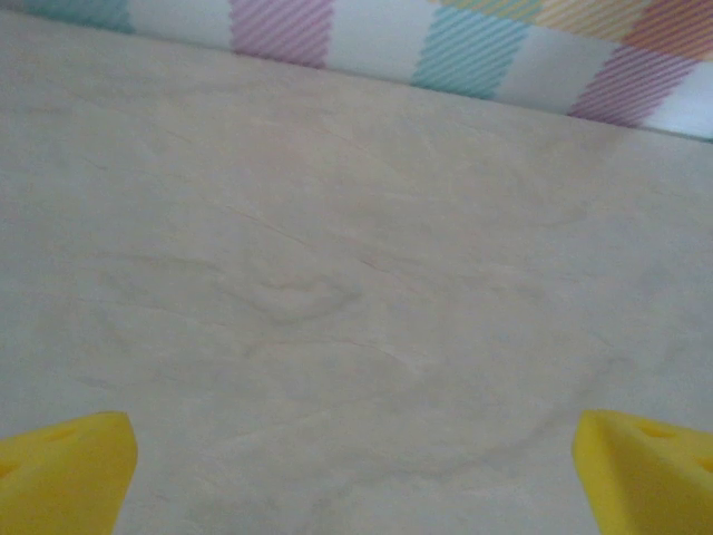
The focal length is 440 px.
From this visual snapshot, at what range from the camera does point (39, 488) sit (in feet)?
0.218

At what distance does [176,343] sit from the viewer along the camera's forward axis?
26.4cm

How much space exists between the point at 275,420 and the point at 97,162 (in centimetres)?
22.8

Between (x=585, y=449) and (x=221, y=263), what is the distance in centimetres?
25.1

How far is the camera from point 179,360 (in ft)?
0.853

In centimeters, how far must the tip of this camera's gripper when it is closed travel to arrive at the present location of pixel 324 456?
17.3

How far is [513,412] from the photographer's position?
0.283m

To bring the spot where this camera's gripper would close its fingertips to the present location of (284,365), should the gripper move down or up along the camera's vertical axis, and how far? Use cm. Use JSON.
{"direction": "down", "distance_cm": 2.4}

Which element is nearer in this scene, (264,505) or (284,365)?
(264,505)

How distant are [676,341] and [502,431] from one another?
176 millimetres

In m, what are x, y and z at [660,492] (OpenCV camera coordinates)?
(0.049, 0.035, 0.069)

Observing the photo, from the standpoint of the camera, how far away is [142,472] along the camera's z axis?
22.5 centimetres

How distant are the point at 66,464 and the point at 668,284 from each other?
43.2cm

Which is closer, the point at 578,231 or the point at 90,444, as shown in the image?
the point at 90,444

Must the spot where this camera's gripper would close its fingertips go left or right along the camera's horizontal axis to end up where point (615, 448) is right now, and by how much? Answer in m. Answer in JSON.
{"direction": "right", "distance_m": 0.048}

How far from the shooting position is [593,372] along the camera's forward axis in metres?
0.310

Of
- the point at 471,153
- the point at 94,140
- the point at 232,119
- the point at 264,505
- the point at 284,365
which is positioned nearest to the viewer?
the point at 264,505

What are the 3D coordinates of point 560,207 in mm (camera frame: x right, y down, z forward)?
(187, -54, 385)

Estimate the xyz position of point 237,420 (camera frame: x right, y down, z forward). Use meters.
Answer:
(-0.064, 0.087, 0.250)

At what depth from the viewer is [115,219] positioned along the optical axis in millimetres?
298

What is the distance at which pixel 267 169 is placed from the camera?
344 mm

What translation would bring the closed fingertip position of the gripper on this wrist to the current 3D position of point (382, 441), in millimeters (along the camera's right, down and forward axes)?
(19, 67, 166)

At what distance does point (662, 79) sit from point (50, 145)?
0.548 m

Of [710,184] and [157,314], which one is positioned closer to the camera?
[157,314]

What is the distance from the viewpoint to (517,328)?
0.316 metres

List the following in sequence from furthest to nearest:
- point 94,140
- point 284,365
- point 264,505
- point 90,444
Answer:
point 94,140 > point 284,365 > point 264,505 > point 90,444

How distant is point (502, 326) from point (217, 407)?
20.1 centimetres
